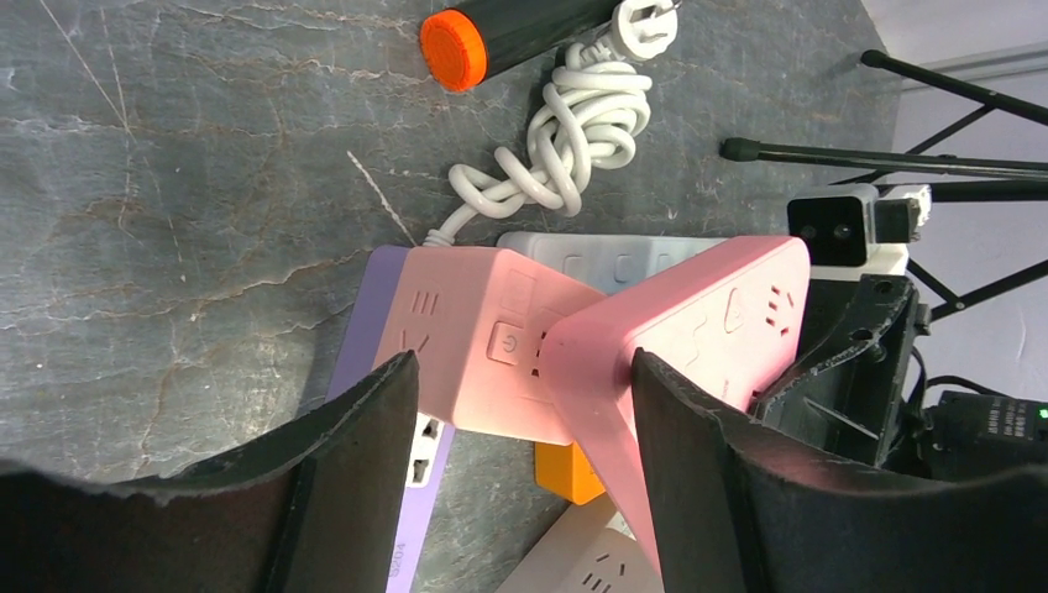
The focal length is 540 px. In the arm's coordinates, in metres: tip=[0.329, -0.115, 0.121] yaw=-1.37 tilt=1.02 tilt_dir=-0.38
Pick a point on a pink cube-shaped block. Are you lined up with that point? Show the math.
Pink cube-shaped block: at (476, 334)
Where the gripper would land, going straight down: (479, 354)
Gap right in the picture ≈ -0.001 m
Gap up in the picture ≈ 0.006 m
Picture right, in the arm's axes = (cos(yaw), sin(yaw)) = (cos(-1.37), sin(-1.37)) = (0.199, -0.980)
Picture up, in the arm's axes = (-sin(yaw), cos(yaw)) = (0.980, 0.199)
Move = gap right × picture right + gap up × picture up = -0.001 × (0.199, -0.980) + 0.006 × (0.980, 0.199) = (0.006, 0.002) m
Goal = tip + move = (0.329, -0.115) + (0.006, 0.002) = (0.335, -0.113) m
Length of the move = √(0.006² + 0.002²) = 0.006 m
Lined up (within 0.02 m)? 0.006 < 0.02, so yes
